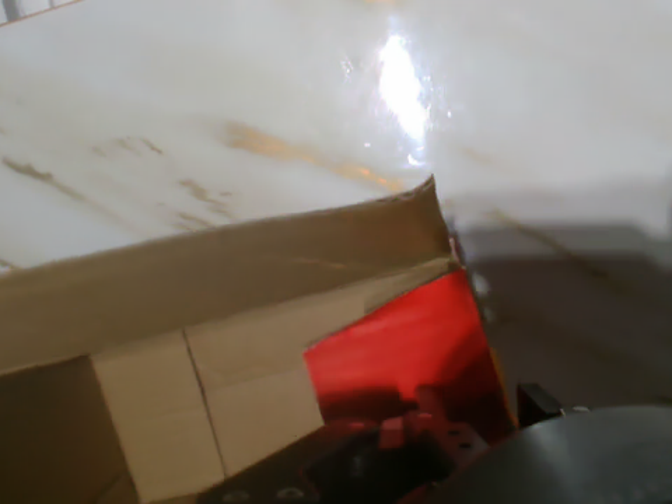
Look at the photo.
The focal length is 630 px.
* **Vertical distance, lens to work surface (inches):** 13.9
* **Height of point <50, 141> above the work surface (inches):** 0.0
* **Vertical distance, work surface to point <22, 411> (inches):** 2.9
